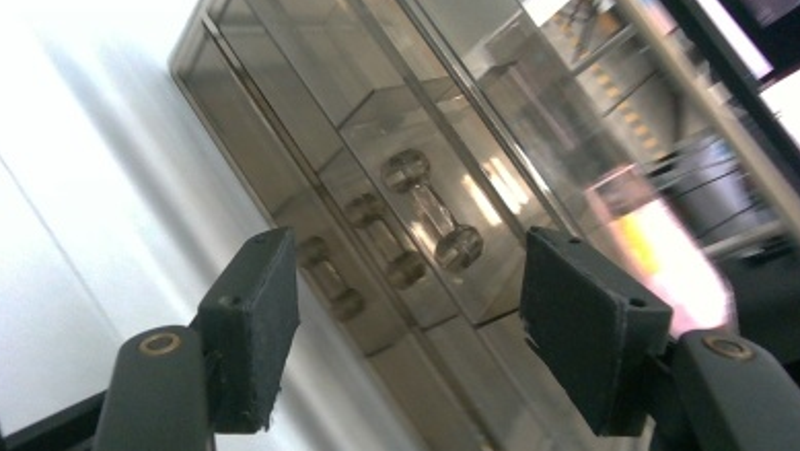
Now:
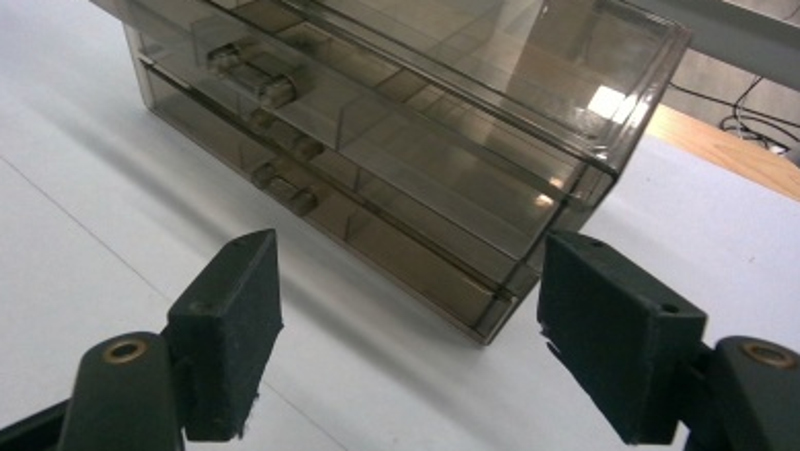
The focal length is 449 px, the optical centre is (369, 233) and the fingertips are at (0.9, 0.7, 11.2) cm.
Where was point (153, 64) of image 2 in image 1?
[217, 38]
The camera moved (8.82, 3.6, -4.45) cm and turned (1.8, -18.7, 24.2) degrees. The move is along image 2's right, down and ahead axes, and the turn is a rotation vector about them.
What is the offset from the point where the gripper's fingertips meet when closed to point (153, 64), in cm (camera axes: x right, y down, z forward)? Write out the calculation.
Same point in image 1: (217, 38)
Lens distortion: small
Corrected for the turn = (217, 38) rotated by (-1.8, 18.7, -24.2) degrees = (309, 112)
Parallax in x = 309 - 153 = 156 px
Pixels from centre = 309 - 369 = -60 px
Depth = (focal length · move right - pixels from centre · move ahead) / parallax = (449 · 8.82 - (-60) · (-4.45)) / 156 = (3960.18 - 267) / 156 = 3693.18 / 156 = 23.7 cm
Right of the camera = (x - centre x) · depth / focal length = (153 - 369) · 23.7 / 449 = -11.4 cm
Down from the camera = (y - centre y) · depth / focal length = (64 - 233) · 23.7 / 449 = -8.9 cm
Offset = (right, down, depth) - fingertips = (-11.4, -8.9, 23.7) - (0.9, 0.7, 11.2) = (-12.3, -9.6, 12.5) cm
Between the fingers? no
